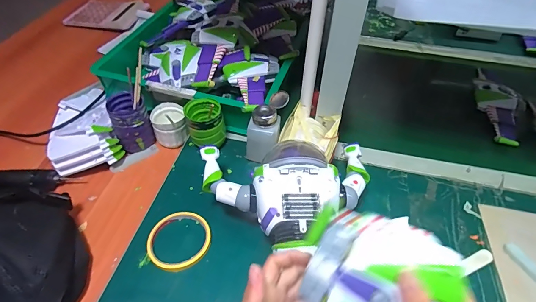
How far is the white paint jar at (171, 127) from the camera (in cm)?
60.2
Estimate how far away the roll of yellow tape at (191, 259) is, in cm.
46.2
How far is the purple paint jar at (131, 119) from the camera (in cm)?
57.5
